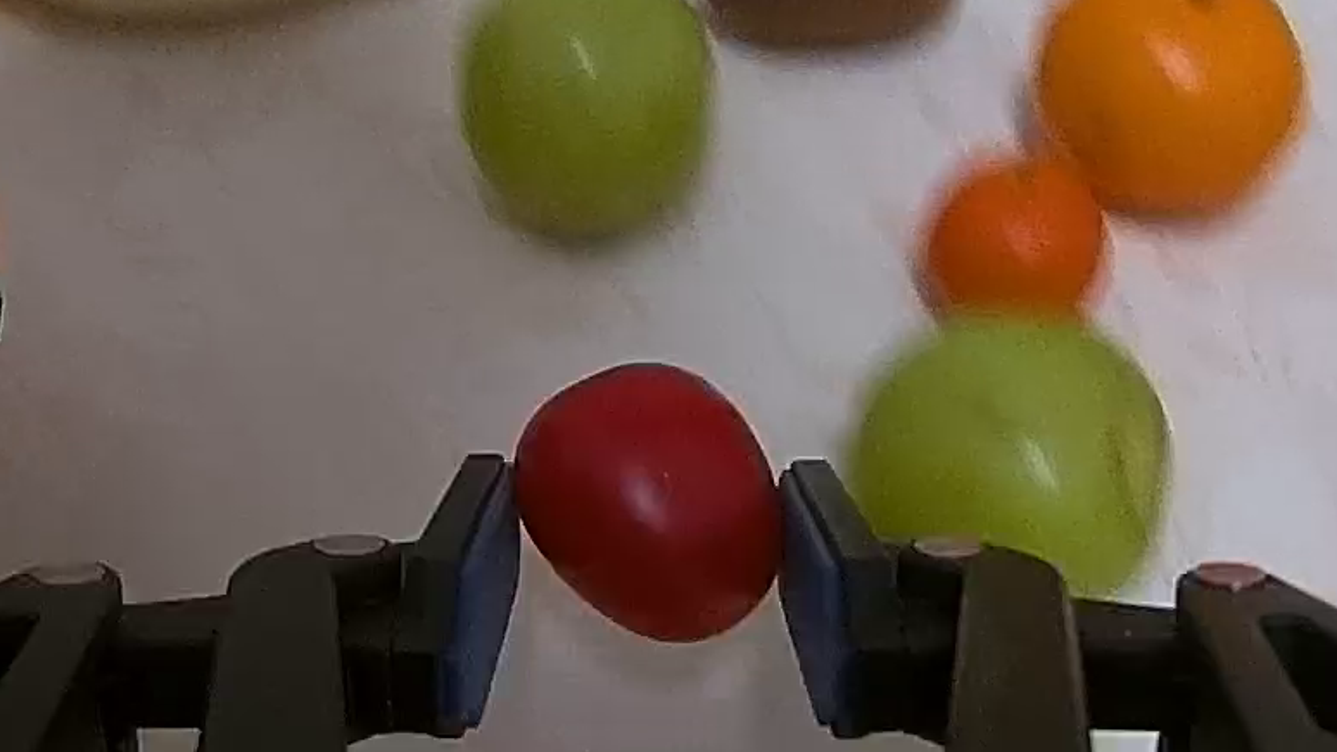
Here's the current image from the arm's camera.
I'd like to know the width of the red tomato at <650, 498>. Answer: around 2.6 centimeters
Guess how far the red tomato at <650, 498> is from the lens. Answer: around 13.1 centimeters
